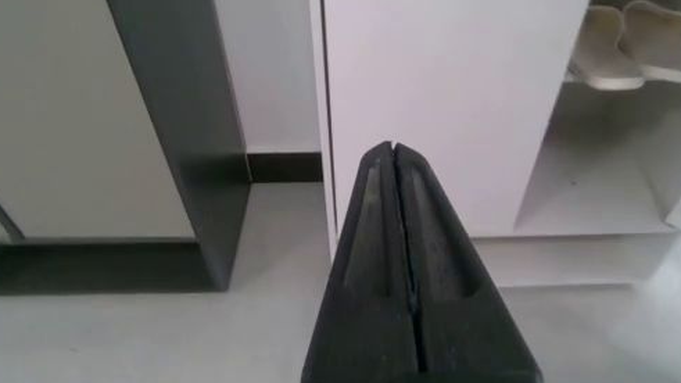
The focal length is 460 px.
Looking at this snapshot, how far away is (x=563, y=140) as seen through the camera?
79.7cm

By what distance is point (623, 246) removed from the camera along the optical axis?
0.738 m

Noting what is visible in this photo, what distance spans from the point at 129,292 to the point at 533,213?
0.671m

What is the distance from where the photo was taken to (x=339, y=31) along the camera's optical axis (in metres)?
0.452

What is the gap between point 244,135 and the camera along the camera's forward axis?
36.11 inches

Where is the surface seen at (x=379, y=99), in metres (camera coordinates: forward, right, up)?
(0.508, 0.042, 0.102)

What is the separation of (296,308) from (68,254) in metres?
0.409

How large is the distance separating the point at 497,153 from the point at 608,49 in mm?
206

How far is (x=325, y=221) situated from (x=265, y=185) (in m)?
0.162

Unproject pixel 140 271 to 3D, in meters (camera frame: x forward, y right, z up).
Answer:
(0.784, -0.333, -0.132)

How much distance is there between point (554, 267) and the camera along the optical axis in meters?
0.769

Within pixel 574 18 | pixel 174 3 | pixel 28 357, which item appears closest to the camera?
pixel 574 18

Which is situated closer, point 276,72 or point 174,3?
point 174,3

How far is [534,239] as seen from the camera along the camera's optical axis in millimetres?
784

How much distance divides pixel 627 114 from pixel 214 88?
69.9 centimetres

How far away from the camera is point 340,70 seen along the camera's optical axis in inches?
19.01

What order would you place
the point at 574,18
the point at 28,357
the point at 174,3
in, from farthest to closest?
the point at 28,357
the point at 174,3
the point at 574,18

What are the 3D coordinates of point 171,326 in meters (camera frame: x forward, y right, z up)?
(0.766, -0.275, -0.219)

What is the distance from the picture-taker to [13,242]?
0.705 metres

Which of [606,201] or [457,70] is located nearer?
[457,70]

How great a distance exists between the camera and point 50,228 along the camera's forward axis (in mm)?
678

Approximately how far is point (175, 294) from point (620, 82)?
2.417ft
